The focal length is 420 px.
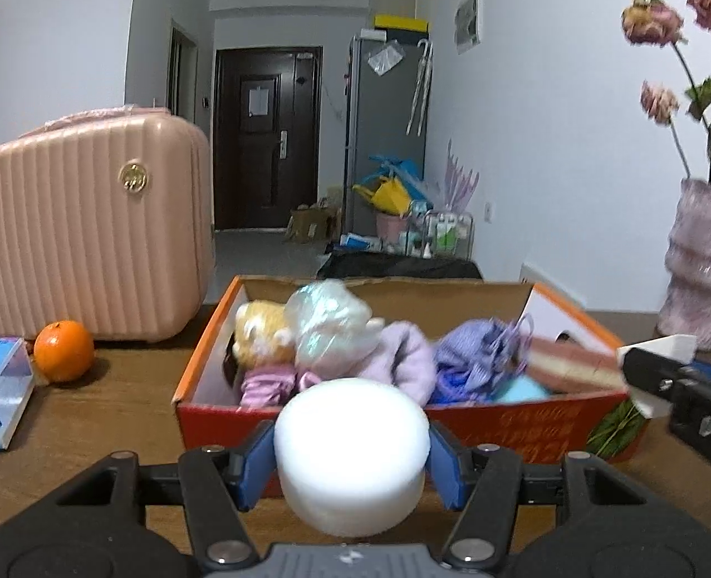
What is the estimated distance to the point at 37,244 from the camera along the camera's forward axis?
0.33 meters

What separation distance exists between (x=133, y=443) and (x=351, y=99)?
2819mm

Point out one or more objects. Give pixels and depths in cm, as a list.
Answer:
- soft toys (333, 339): 25.6 cm
- orange box (503, 429): 21.9 cm
- white foam cylinder (351, 451): 12.1 cm

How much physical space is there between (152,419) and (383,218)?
95.78 inches

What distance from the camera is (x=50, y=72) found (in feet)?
6.24

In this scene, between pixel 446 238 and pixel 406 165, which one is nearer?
pixel 446 238

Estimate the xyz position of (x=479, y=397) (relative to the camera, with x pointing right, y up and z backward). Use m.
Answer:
(0.088, -0.076, -0.280)

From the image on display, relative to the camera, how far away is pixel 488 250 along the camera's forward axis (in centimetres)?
178.8

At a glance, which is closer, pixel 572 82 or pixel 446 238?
pixel 572 82

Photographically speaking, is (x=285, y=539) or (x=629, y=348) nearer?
(x=629, y=348)

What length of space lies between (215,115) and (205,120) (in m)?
0.25

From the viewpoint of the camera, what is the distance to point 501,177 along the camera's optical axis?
1647 millimetres

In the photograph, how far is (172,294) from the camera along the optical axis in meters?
0.38

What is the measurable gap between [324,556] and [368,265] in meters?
1.17

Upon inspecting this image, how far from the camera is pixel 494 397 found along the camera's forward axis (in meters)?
0.28

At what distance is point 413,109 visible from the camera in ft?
8.96

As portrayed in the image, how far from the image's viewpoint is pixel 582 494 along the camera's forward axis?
2.80 inches

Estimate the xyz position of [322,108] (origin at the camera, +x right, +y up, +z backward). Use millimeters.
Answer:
(-354, 1986, -4272)
